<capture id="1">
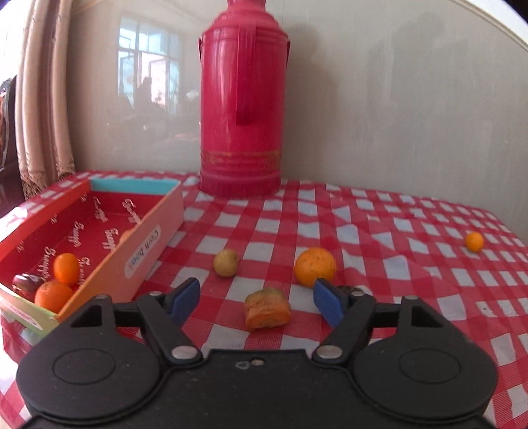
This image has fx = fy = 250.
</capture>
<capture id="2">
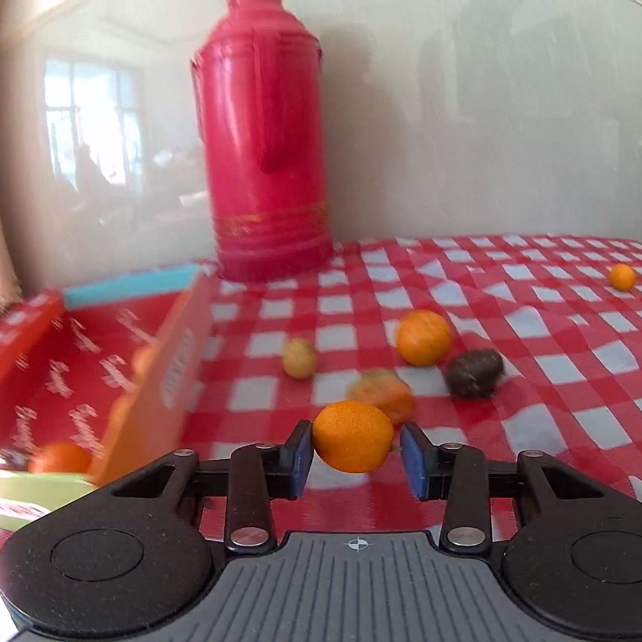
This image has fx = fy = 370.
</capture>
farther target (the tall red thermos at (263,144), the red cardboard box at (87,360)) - The tall red thermos.
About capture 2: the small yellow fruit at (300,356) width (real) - 0.023 m.
